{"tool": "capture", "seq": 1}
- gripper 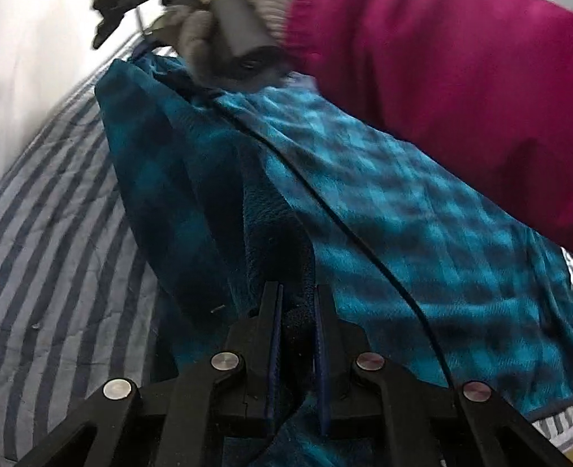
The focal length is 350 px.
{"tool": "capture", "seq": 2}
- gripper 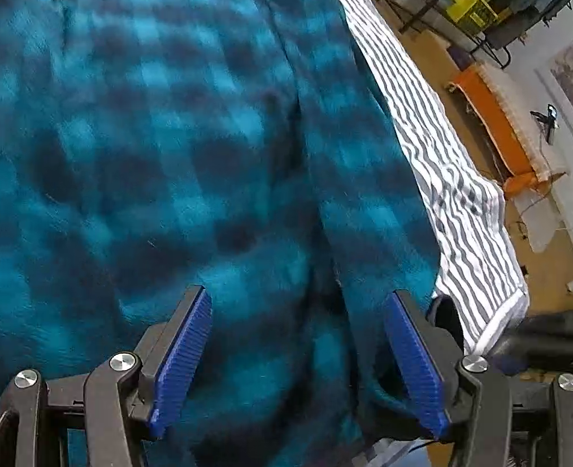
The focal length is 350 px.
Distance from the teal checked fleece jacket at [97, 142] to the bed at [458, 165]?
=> It comes to 0.434 metres.
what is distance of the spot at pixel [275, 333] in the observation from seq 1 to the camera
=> 0.092 metres or so.
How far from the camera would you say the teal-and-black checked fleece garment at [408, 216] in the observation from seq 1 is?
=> Its depth is about 0.348 metres.
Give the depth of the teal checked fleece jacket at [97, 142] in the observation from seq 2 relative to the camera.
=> 0.162 metres, roughly.
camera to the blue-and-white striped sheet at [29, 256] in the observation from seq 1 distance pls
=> Around 0.212 metres.
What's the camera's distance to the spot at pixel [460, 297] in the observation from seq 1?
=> Its depth is about 0.287 metres.
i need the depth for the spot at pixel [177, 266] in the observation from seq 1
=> It's about 0.229 metres away.
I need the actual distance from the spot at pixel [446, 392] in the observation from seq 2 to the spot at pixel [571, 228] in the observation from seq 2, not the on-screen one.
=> Looks like 3.630 metres.
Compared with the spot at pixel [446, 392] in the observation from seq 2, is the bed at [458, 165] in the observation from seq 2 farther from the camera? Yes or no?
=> yes
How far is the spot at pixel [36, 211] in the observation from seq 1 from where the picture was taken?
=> The depth is 0.238 metres.
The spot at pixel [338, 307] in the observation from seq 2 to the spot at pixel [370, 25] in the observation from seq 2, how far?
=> Roughly 0.489 metres in a straight line.
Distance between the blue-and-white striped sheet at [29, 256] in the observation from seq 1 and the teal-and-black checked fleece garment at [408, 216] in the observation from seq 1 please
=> approx 0.353 metres
